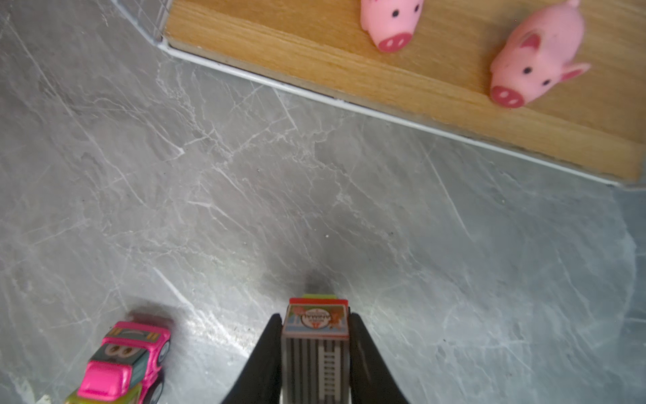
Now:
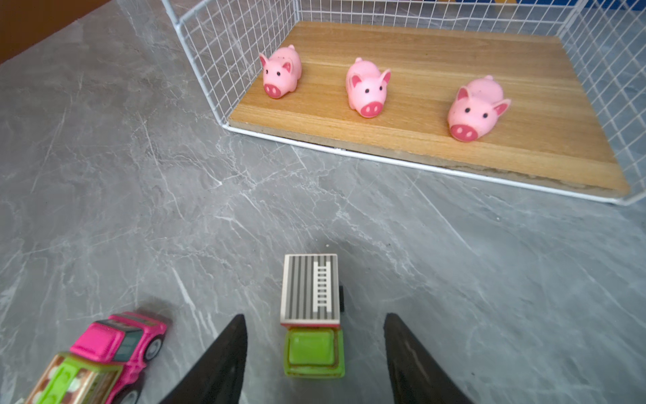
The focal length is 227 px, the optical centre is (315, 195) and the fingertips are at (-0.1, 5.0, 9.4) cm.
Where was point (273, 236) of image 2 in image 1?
[265, 226]
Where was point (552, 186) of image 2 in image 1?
[569, 167]
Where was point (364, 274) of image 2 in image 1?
[365, 265]
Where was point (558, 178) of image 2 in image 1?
[581, 164]
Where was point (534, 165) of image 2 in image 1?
[565, 145]
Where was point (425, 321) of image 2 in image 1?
[414, 304]
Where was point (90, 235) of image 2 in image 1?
[22, 231]
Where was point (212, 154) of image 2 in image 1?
[155, 97]
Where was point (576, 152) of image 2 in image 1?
[614, 126]
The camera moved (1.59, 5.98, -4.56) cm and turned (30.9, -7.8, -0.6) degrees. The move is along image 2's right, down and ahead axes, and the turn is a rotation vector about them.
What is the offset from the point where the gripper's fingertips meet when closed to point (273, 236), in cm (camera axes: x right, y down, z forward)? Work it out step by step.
Match in image 1: (265, 226)
Lens distortion: small
Without the rotation = (265, 226) rotated by (-30.9, 7.8, 0.6) degrees = (287, 373)
Disparity in y = 373 - 236 = 137 px
Pixels from centre = 373 - 195 = 178 px
Depth = (focal length * move down - pixels from centre * move ahead) / disparity = (227 * 5.98 - 178 * (-4.56)) / 137 = (1357.46 - (-811.68)) / 137 = 2169.14 / 137 = 15.8 cm
Right of the camera: about -2.9 cm
Down from the camera: about 2.7 cm
From the fingertips = (right, down, depth) - fingertips = (-2.9, 2.7, 15.8) - (-0.1, 5.0, 9.4) = (-2.8, -2.3, 6.4) cm
If I closed now, would that point be between the fingertips? no
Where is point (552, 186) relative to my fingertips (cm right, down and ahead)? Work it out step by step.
Match in image 1: (569, 167)
Lens distortion: small
Without the rotation = (569, 167) rotated by (-30.9, 7.8, 0.6) degrees = (683, 307)
Disparity in x = 683 - 552 = 131 px
Pixels from centre = 683 - 315 = 368 px
Depth = (focal length * move right - pixels from centre * move ahead) / disparity = (227 * 1.59 - 368 * (-4.56)) / 131 = (360.93 - (-1678.08)) / 131 = 2039.01 / 131 = 15.6 cm
Right of the camera = (x - centre x) * depth / focal length = (552 - 315) * 15.6 / 227 = 16.3 cm
Down from the camera = (y - centre y) * depth / focal length = (186 - 195) * 15.6 / 227 = -0.6 cm
From the fingertips = (right, down, depth) - fingertips = (16.3, -0.6, 15.6) - (-0.1, 5.0, 9.4) = (16.4, -5.6, 6.2) cm
If I closed now, would that point be between the fingertips? no
